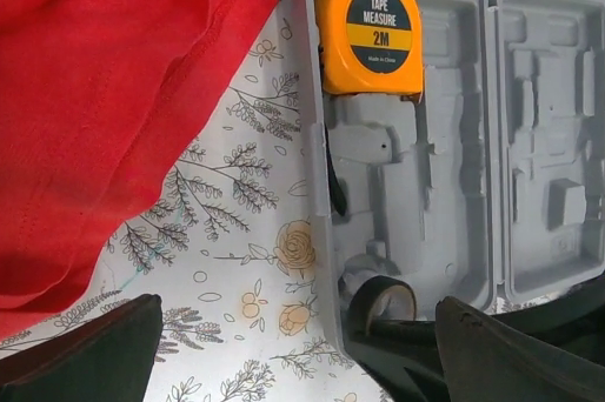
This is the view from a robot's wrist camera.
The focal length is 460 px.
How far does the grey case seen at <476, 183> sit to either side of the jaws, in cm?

Close to 10.8 cm right.

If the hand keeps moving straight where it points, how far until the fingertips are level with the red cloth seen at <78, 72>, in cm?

Around 6.4 cm forward.

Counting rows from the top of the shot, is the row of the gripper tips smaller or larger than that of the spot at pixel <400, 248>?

The row number is larger for the gripper tips.

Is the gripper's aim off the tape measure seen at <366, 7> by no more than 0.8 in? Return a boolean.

False

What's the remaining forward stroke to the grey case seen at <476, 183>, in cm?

Still 12.9 cm.

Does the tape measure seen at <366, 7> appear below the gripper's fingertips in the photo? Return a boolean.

False.

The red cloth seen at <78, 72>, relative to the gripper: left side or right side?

Pretty sure it's left.

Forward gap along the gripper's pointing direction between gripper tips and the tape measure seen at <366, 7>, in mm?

144 mm in the pointing direction.

